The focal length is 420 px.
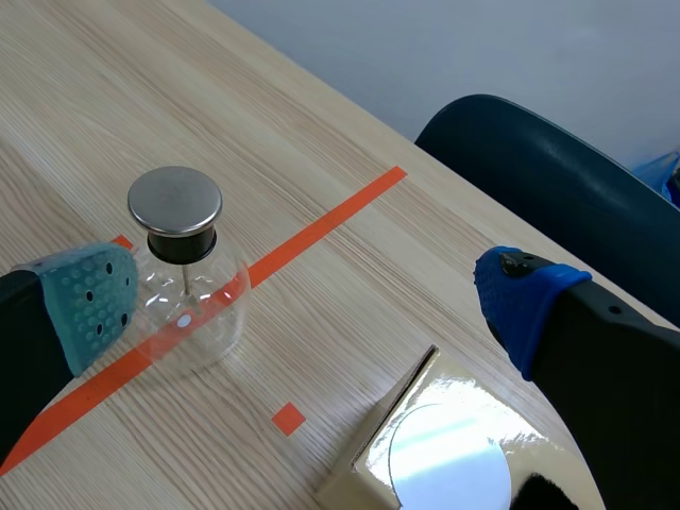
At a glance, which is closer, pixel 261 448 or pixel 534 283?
pixel 534 283

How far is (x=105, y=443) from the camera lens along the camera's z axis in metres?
0.280

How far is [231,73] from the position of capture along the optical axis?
58.1cm

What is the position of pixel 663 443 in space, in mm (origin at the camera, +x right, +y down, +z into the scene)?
(48, 29, 61)

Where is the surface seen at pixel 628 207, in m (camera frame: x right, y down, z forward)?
(0.359, -0.057, 0.524)

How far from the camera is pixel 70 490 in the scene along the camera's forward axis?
261mm

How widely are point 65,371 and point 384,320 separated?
1.058 feet

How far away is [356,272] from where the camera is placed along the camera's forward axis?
1.380 ft

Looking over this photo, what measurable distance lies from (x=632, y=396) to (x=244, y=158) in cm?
46.5

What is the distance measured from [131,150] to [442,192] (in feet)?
1.204

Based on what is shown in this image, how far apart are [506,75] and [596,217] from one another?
784 millimetres

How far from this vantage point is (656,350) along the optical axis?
2.45 inches

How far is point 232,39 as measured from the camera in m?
0.635

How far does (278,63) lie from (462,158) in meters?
0.311

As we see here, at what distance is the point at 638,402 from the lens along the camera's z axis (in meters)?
0.066

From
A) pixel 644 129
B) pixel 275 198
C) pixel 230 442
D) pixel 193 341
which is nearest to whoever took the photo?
pixel 230 442

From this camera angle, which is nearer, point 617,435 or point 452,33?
point 617,435

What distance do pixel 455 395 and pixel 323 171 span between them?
32.3 cm

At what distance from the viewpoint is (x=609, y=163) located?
0.545 metres

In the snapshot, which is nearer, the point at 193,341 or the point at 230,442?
the point at 230,442

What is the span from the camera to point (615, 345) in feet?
0.228

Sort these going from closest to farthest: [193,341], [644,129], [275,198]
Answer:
[193,341] → [275,198] → [644,129]

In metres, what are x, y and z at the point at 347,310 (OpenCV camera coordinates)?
(0.001, 0.055, 0.391)
